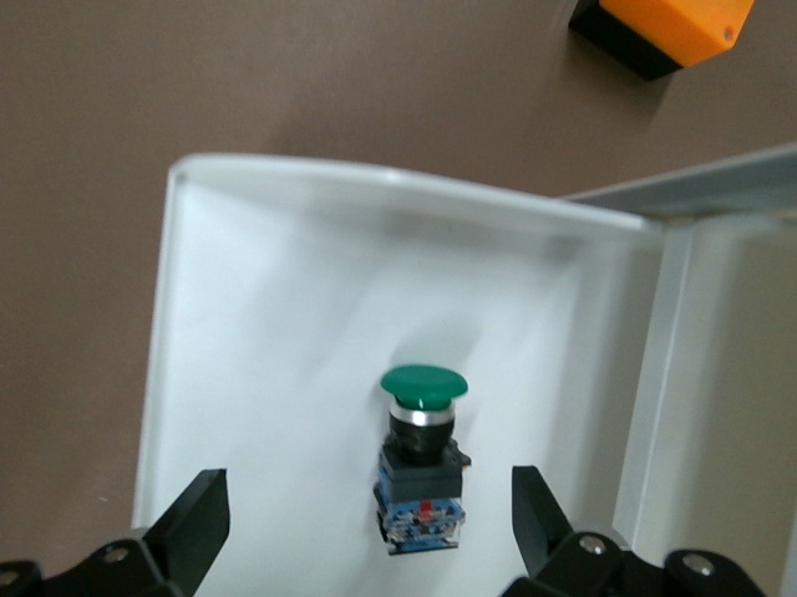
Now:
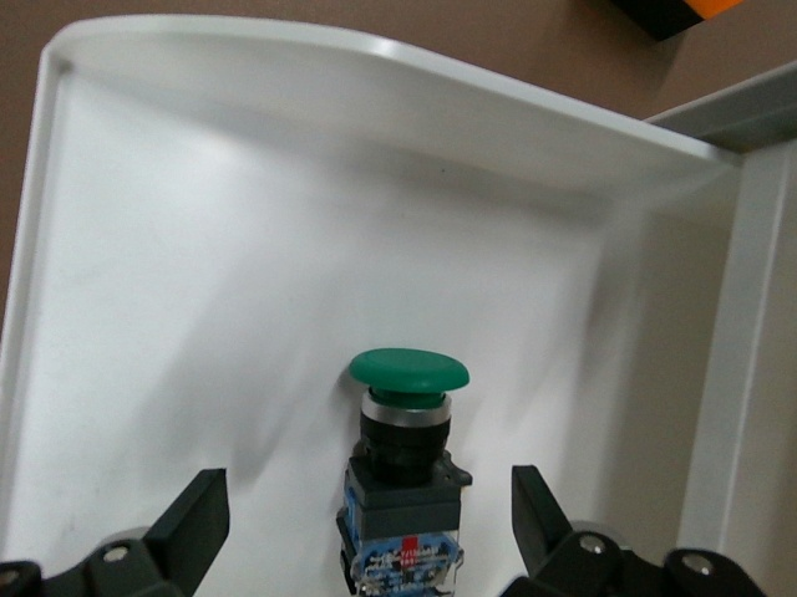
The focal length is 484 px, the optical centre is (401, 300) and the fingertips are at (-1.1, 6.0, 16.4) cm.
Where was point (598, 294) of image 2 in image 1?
[575, 319]
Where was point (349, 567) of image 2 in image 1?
[382, 522]
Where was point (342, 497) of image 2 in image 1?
[377, 473]
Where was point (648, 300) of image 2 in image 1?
[615, 321]
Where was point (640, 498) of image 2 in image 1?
[608, 479]
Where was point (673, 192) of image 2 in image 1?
[622, 244]
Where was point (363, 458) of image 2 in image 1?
[391, 445]
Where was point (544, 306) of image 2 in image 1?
[532, 329]
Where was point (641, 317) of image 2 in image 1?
[612, 335]
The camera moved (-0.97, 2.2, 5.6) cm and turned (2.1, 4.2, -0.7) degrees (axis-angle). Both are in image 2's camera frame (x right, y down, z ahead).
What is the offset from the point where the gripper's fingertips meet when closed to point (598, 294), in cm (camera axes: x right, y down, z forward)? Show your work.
Same point in image 1: (575, 319)
Lens distortion: small
Without the rotation = (575, 319) rotated by (-2.1, -4.2, 0.7) degrees = (536, 338)
Parallax in x = 536 - 598 = -62 px
Pixels from centre = 536 - 401 = 135 px
Depth = (focal length * move right - pixels from centre * move ahead) / parallax = (484 * (-0.97) - 135 * 5.6) / (-62) = (-469.48 - 756) / (-62) = -1225.48 / (-62) = 19.8 cm
Right of the camera = (x - centre x) * depth / focal length = (598 - 401) * 19.8 / 484 = 8.1 cm
Down from the camera = (y - centre y) * depth / focal length = (294 - 300) * 19.8 / 484 = -0.2 cm
From the fingertips = (right, down, depth) - fingertips = (8.1, -0.2, 19.8) - (-1.1, 6.0, 16.4) = (9.2, -6.2, 3.4) cm
Between the fingers? no
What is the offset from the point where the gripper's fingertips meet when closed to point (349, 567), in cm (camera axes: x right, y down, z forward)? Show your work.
Same point in image 1: (382, 522)
Lens distortion: small, but the shift is too small to rely on once the turn is undone
Depth by eye ≈ 15.9 cm
Right of the camera = (x - centre x) * depth / focal length = (349 - 401) * 15.9 / 484 = -1.7 cm
Down from the camera = (y - centre y) * depth / focal length = (567 - 300) * 15.9 / 484 = 8.8 cm
From the fingertips = (right, down, depth) - fingertips = (-1.7, 8.8, 15.9) - (-1.1, 6.0, 16.4) = (-0.6, 2.8, -0.5) cm
Between the fingers? no
